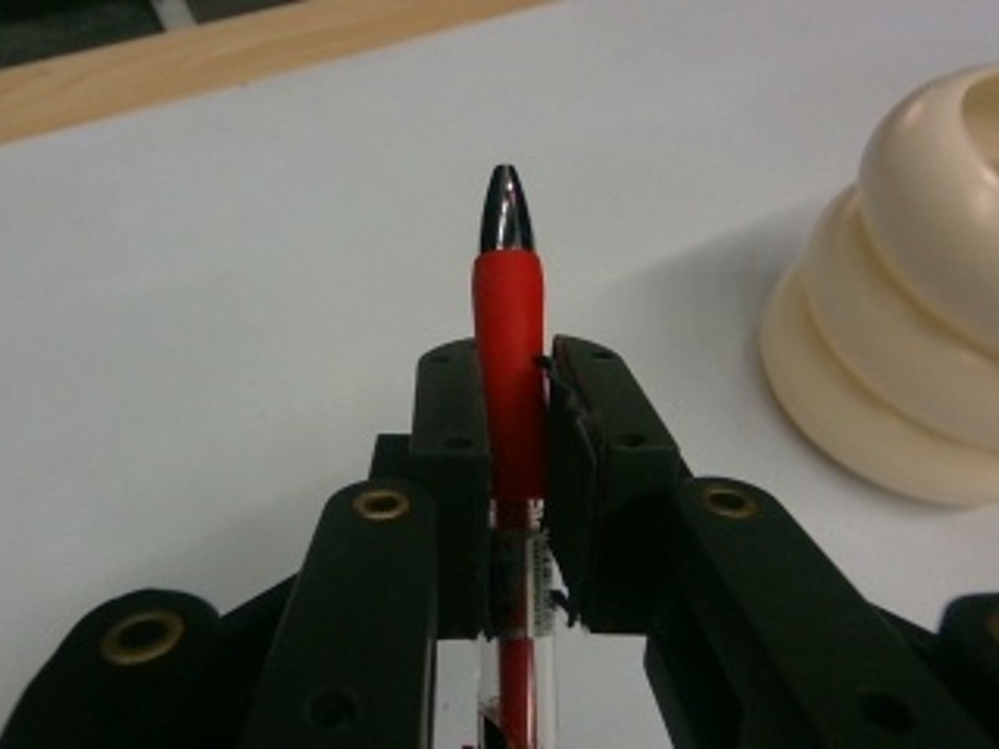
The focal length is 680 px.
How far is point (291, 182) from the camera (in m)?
0.291
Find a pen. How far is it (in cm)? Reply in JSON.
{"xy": [507, 269], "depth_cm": 10.0}
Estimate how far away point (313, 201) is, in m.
0.285
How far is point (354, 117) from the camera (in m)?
0.320
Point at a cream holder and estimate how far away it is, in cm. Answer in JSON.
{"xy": [938, 313], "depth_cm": 17.1}
